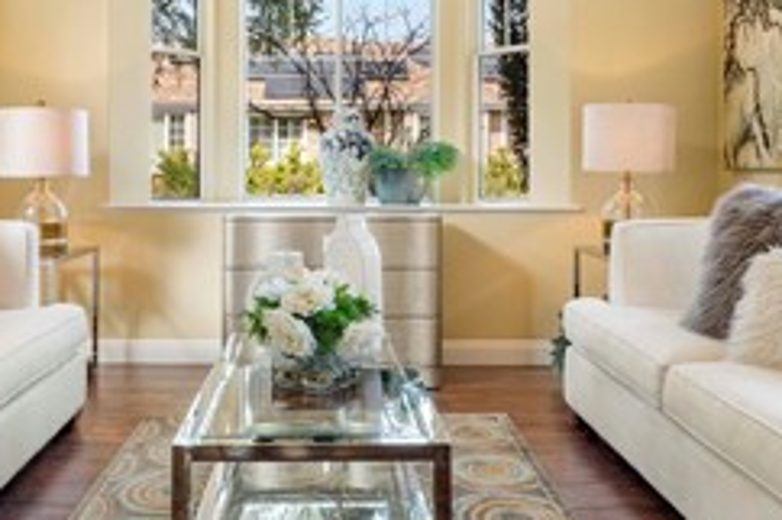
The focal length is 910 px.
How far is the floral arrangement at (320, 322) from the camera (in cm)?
221.5
